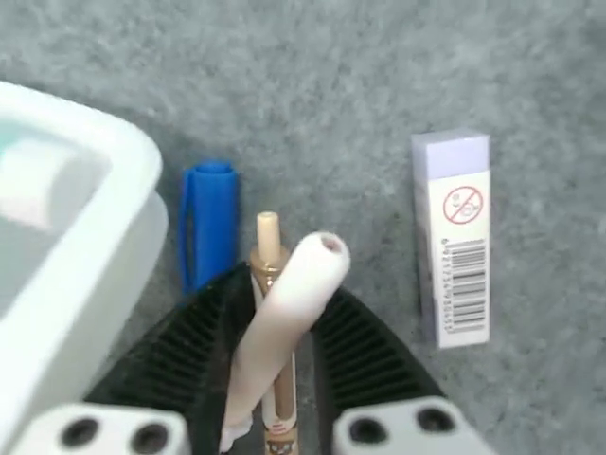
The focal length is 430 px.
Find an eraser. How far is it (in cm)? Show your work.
Position in the image: (454, 238)
Opposite edges: (450, 131), (453, 346)
Size in the image = sqrt((453 - 450)^2 + (346 - 131)^2) = 215 px
True size: about 6.0 cm
Distance from the camera = focal length * true size / size in the image = 430 * 6.0 / 215 = 12.0 cm
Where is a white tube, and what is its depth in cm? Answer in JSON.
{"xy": [294, 303], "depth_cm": 10.0}
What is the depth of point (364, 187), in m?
0.115
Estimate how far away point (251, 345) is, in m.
0.109
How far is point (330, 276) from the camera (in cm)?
9.6
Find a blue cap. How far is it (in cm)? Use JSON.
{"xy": [209, 223], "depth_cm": 11.7}
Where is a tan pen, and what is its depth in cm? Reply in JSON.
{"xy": [267, 242], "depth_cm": 11.7}
